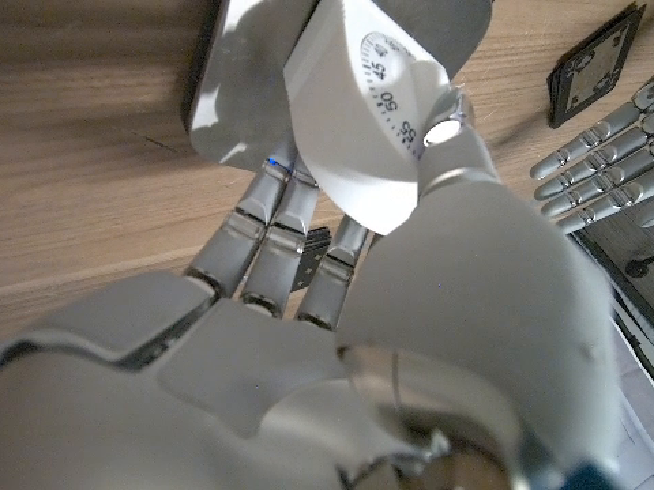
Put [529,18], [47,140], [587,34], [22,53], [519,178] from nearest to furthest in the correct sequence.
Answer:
[22,53]
[47,140]
[529,18]
[587,34]
[519,178]

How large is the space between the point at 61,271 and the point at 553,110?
1.625ft

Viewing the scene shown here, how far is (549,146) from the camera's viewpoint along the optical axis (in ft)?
1.267

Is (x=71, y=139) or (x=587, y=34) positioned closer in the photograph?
(x=71, y=139)

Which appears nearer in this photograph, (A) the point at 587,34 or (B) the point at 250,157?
(B) the point at 250,157

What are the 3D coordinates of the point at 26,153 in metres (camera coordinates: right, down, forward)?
(-0.171, -0.048, 0.176)

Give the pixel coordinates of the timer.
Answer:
(368, 125)

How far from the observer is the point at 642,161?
272mm

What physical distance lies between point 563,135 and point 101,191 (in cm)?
48.7

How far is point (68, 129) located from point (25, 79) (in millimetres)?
28

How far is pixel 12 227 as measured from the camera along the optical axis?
21.0 centimetres

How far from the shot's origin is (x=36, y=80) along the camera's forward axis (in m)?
0.152

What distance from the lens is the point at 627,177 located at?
0.278 meters

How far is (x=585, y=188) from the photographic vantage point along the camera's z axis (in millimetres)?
296

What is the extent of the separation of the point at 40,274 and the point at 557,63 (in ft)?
1.563

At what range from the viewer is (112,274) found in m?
0.281

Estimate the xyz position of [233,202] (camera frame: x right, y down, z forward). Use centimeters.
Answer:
(-8.0, -3.4, 26.4)

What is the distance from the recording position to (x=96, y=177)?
20.2cm
